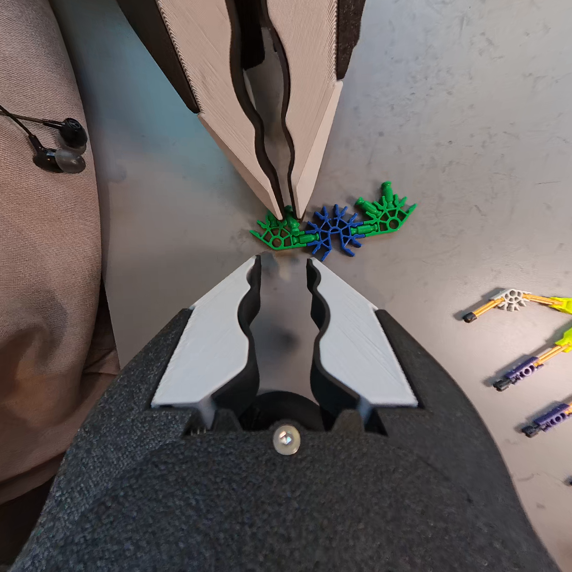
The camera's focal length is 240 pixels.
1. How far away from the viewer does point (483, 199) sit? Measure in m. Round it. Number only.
0.16
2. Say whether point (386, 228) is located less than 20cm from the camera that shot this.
yes
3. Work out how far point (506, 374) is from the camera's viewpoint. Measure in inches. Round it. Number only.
6
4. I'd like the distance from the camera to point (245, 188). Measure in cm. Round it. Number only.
16
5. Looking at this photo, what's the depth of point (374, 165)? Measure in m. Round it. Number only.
0.16
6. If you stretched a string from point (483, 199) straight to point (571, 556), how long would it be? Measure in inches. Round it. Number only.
10
